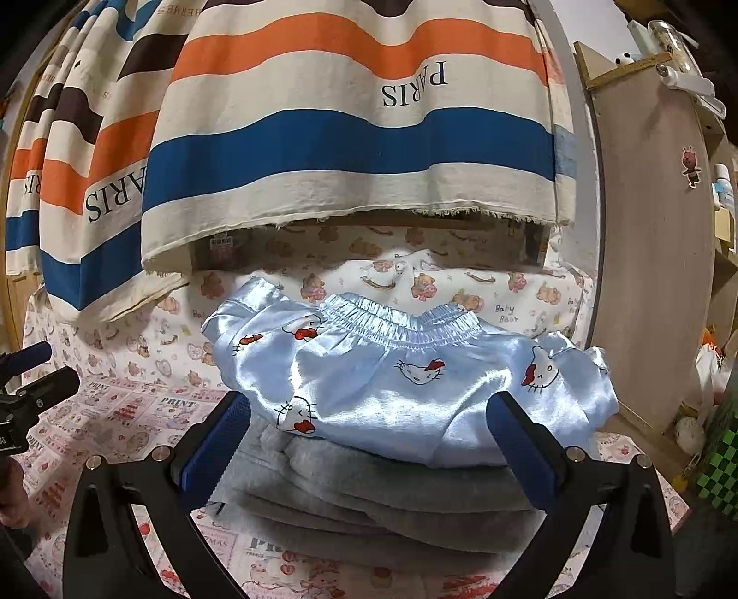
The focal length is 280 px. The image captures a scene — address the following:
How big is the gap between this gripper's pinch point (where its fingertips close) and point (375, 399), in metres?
0.007

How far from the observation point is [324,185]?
0.795 ft

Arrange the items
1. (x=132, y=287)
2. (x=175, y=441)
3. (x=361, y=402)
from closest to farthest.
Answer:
(x=361, y=402) < (x=175, y=441) < (x=132, y=287)

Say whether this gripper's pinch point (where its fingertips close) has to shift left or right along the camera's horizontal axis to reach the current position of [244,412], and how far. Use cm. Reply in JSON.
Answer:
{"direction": "left", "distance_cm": 5.0}

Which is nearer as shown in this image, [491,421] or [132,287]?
[491,421]

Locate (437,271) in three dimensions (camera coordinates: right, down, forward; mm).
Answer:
(80, -47, 327)

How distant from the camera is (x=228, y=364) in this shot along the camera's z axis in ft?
0.561

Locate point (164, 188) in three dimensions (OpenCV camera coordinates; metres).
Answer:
(-0.190, -0.114, 0.194)

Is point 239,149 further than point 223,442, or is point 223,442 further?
point 239,149

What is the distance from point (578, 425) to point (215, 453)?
0.536ft

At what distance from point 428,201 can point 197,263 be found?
0.289 meters

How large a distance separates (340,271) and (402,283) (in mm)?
73

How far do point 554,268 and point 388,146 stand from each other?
11.56 inches

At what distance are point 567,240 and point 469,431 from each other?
1.448ft

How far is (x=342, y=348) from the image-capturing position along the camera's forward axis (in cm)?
17.9

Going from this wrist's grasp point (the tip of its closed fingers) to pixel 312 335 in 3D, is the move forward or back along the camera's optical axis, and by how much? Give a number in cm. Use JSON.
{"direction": "forward", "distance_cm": 5.8}

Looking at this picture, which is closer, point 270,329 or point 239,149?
point 270,329

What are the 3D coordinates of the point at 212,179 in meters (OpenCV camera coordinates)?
(-0.153, -0.128, 0.225)

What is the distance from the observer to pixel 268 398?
0.150 meters

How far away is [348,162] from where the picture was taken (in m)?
0.258

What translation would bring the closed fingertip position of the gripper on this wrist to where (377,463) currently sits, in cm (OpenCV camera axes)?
(0.3, 4.6, 0.8)

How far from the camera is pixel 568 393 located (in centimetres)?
11.8

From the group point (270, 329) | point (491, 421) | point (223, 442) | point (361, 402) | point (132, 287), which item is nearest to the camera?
point (223, 442)

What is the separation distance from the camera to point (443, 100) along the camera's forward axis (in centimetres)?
23.1

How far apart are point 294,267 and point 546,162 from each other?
32.0 centimetres

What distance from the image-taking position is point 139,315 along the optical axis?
31.2 cm

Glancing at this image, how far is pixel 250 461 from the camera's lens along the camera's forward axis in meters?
0.160
